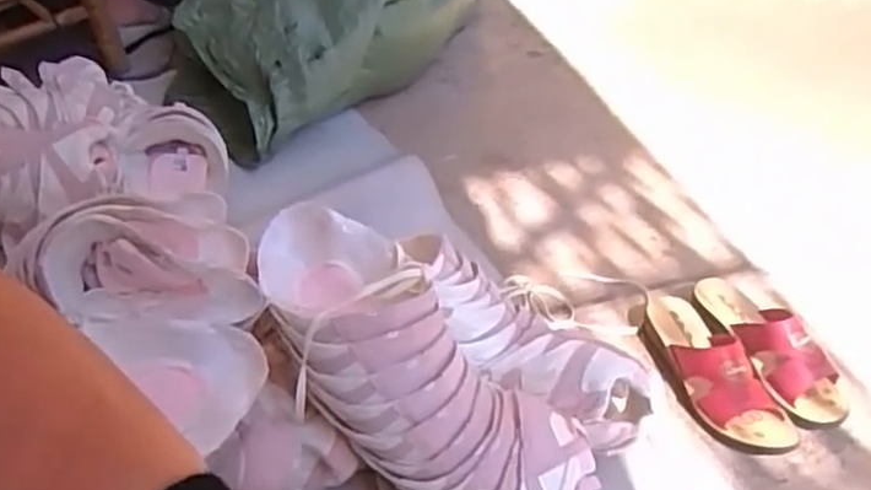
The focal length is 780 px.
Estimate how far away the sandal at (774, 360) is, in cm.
96.1
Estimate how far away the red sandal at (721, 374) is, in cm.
93.6
